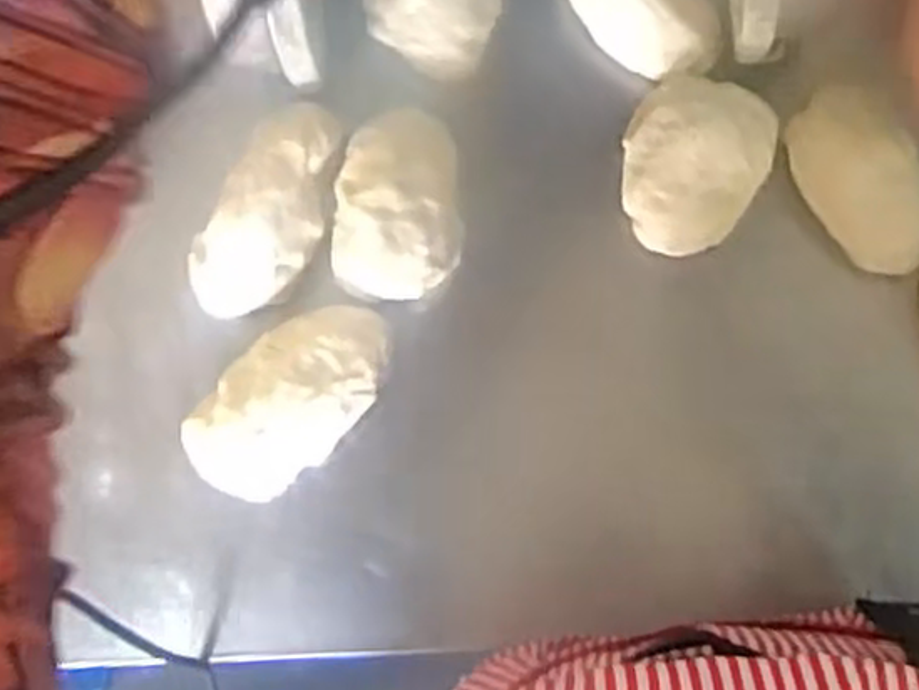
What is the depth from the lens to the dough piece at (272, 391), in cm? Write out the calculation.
Edges: (370, 308), (217, 491)
Actual size across the line of sight ≈ 11.5 cm
Size in the image = √((370 - 217)² + (491 - 308)²) = 239 px
Focal length ≈ 1200 px
Distance = focal length × actual size / size in the image = 1200 × 11.5 / 239 = 57.7 cm
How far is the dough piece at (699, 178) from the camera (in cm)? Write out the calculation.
Edges: (686, 75), (686, 258)
Actual size across the line of sight ≈ 8.7 cm
Size in the image = 258 - 75 = 183 px
Distance = focal length × actual size / size in the image = 1200 × 8.7 / 183 = 57.0 cm
